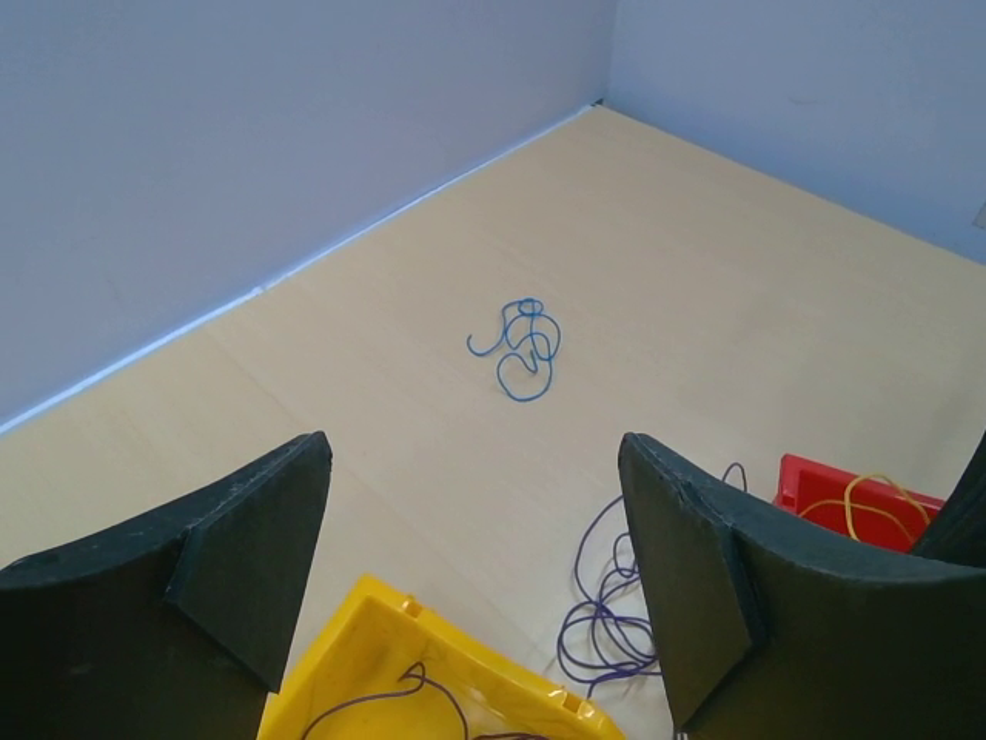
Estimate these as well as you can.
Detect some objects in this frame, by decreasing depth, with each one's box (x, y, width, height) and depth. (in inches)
blue cord: [467, 296, 95, 106]; 20.7 in
blue cord: [556, 462, 191, 236]; 14.4 in
red plastic bin: [773, 455, 170, 97]; 14.2 in
yellow plastic bin: [259, 577, 365, 163]; 13.2 in

